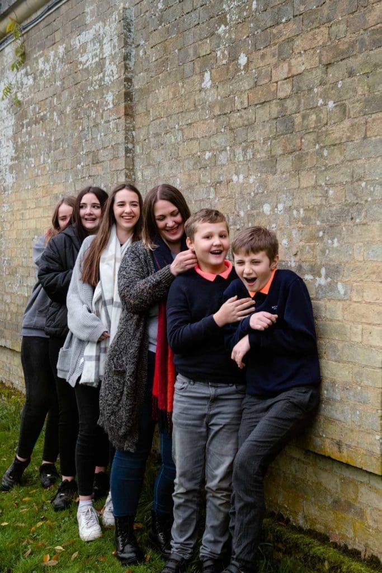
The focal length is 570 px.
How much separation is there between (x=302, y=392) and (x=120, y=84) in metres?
3.35

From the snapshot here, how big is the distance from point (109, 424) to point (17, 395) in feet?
13.4

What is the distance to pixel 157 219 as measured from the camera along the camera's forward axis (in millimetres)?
3557

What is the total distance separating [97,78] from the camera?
5559 millimetres

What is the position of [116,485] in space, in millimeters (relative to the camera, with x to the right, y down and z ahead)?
(-466, 1246, 3590)

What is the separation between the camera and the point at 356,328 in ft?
10.5

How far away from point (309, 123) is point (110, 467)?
3.12 metres

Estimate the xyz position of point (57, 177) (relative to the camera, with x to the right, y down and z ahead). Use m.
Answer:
(-1.47, -1.20, 6.29)

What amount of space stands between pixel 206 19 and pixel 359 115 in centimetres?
171

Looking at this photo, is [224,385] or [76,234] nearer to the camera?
[224,385]

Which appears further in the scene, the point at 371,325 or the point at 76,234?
the point at 76,234

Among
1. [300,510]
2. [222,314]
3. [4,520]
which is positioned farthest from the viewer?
[4,520]

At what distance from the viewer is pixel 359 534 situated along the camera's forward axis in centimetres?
329

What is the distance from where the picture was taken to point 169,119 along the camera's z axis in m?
4.66

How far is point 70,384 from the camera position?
13.3 ft

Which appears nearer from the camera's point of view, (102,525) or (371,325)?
(371,325)

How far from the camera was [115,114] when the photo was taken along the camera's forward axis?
526cm

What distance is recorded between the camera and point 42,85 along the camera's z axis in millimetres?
6512

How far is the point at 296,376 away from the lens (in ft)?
10.4

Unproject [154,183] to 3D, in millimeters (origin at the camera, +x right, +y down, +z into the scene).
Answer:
(-310, -876, 4891)

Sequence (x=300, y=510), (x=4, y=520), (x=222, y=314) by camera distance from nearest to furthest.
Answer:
(x=222, y=314), (x=300, y=510), (x=4, y=520)

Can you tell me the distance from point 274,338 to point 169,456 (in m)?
1.13

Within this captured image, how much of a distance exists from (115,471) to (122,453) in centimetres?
13
